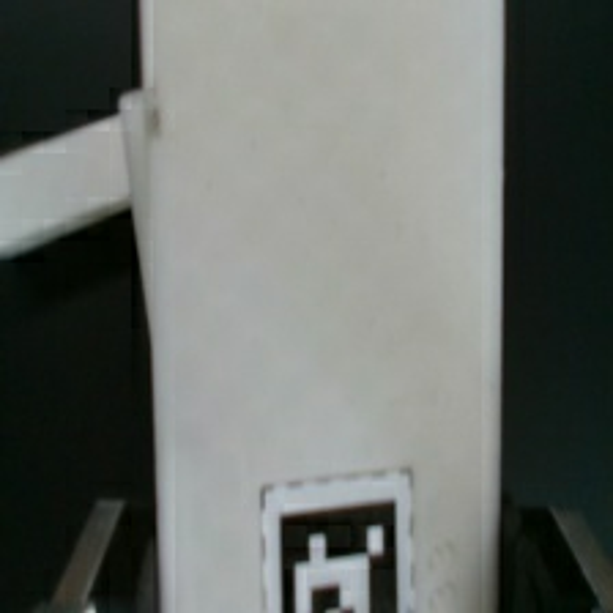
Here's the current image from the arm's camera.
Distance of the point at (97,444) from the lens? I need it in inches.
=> It's 8.9 inches away.
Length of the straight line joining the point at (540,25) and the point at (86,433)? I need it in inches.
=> They're about 10.8 inches apart.
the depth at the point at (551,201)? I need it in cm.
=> Its depth is about 24.8 centimeters.
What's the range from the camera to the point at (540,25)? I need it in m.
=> Estimated at 0.243 meters.
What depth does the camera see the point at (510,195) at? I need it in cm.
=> Estimated at 24.5 centimeters.
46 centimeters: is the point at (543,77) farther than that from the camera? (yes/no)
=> no
